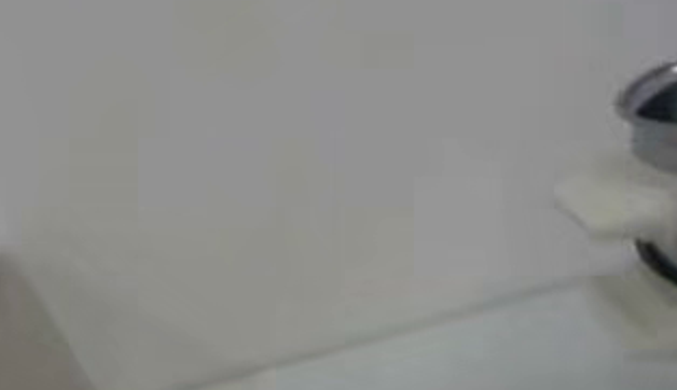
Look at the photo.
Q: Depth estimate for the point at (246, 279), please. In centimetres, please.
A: 67.4 centimetres.
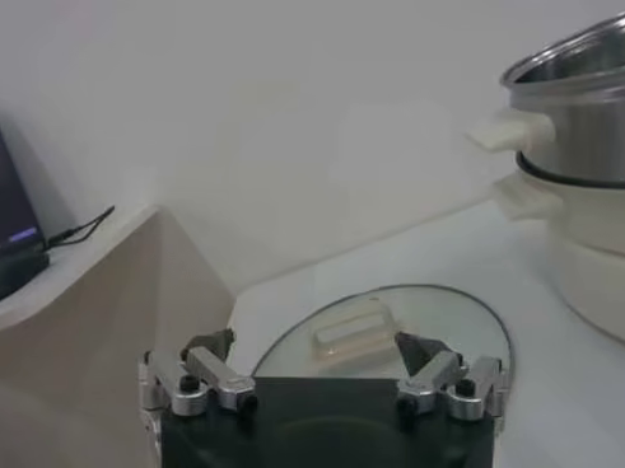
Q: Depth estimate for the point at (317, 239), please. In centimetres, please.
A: 71.4 centimetres.
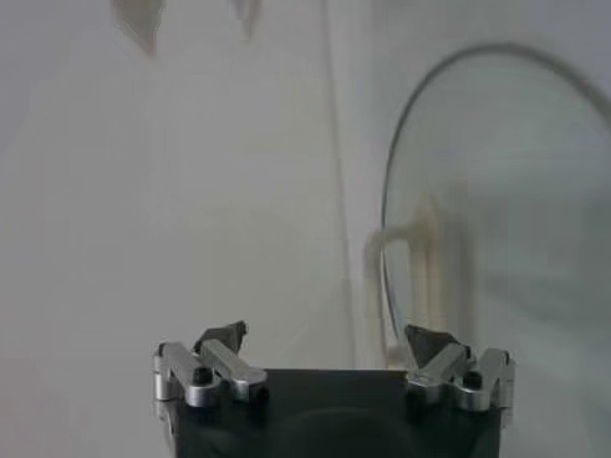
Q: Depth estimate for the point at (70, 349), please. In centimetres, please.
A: 52.3 centimetres.
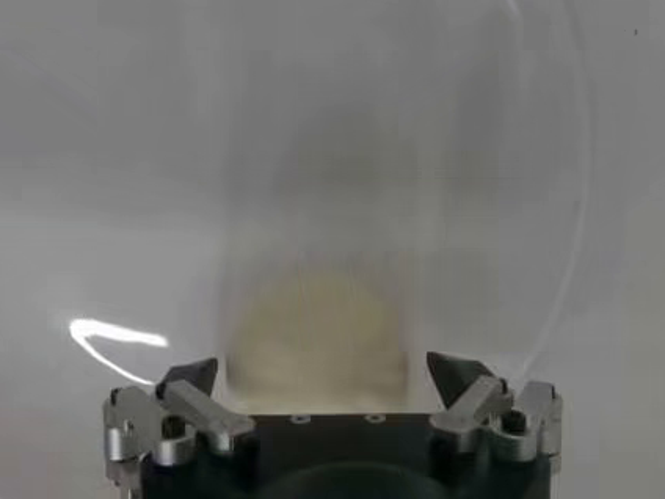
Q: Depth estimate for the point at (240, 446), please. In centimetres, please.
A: 14.5 centimetres.
